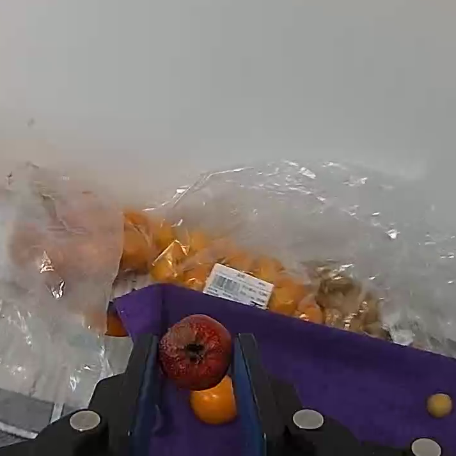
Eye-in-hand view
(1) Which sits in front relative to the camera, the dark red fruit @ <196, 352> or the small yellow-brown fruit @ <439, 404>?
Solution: dark red fruit
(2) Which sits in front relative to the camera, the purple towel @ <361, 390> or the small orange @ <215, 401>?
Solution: small orange
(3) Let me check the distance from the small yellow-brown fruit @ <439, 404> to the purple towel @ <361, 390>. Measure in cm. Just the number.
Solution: 8.1
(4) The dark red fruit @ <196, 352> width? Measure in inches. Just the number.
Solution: 0.9
